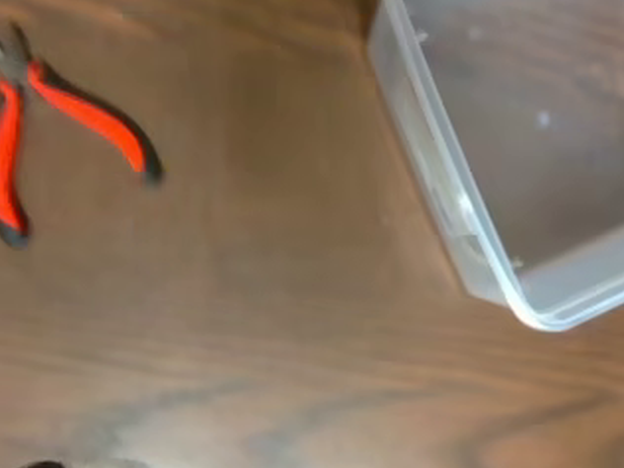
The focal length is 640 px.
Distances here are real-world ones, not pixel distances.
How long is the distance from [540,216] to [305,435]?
18.7 centimetres

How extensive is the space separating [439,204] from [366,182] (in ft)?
0.140

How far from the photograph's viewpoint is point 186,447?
34.4 centimetres

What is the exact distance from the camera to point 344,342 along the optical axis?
0.356 metres

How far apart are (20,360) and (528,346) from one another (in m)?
0.277

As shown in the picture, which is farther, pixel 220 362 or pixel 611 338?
pixel 611 338

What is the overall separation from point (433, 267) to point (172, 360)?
0.152 m

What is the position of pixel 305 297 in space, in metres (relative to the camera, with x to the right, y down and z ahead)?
(-0.003, 0.035, 0.356)

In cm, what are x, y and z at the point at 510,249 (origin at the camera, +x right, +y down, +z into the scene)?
(11.7, 0.9, 36.9)

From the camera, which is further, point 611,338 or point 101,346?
point 611,338

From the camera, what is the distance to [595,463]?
0.366 metres

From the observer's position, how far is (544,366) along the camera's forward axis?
0.366 meters

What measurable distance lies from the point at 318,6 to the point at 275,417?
22.9 centimetres

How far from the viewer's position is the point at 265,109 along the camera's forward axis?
360mm

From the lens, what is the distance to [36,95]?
349 millimetres

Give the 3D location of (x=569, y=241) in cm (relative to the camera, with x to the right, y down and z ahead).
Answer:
(15.5, 0.5, 37.2)

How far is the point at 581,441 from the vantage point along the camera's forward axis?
366mm

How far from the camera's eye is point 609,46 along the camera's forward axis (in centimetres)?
38.3

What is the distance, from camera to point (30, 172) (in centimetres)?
34.6

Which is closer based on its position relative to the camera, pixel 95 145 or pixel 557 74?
pixel 95 145

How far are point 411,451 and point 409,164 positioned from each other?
164 mm
